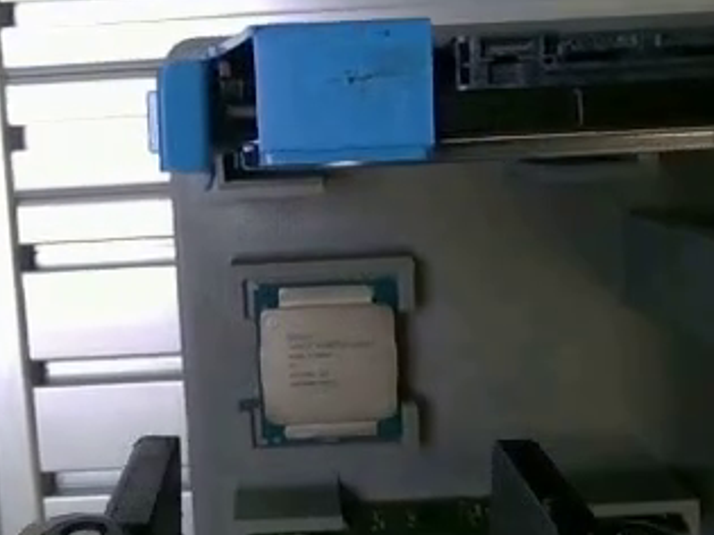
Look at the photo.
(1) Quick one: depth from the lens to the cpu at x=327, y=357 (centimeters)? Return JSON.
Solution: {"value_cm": 27.9}
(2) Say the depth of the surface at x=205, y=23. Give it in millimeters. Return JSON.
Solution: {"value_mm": 278}
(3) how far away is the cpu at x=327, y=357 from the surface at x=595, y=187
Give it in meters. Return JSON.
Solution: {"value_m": 0.101}
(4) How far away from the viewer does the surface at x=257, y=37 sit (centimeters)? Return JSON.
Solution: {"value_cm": 12.7}
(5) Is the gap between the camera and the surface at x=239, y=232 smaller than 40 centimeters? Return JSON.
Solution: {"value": true}
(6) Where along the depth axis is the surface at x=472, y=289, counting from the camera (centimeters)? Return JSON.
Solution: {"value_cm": 29.4}
